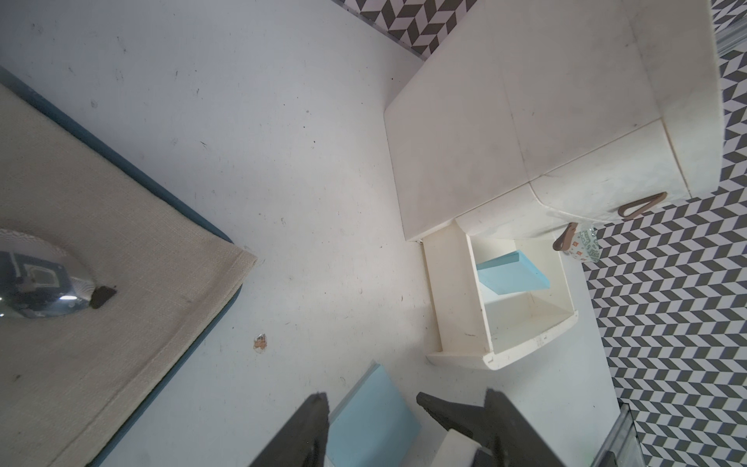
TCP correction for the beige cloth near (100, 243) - 178 mm to the left, 22 mm up
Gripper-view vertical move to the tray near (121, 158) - up
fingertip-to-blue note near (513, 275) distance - 289 mm
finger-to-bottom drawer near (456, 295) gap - 199 mm
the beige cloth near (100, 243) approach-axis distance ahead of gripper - 80 mm
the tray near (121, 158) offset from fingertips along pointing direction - 116 mm
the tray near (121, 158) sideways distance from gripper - 180 mm to the left
